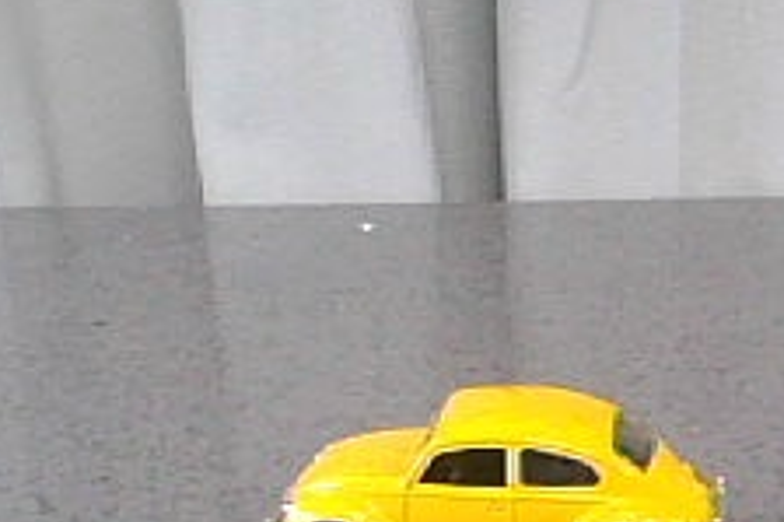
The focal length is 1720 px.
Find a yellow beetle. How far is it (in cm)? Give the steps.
Pixel: (530, 478)
Endpoints: (296, 481), (723, 492)
Span in pixels = √((723 - 296)² + (492 - 481)²) = 427 px
Physical span ≈ 10.4 cm
Distance = focal length · physical span / span in pixels = 1720 · 10.4 / 427 = 41.9 cm
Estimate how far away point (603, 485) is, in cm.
40.3
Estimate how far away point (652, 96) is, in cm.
72.7
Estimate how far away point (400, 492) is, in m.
0.406
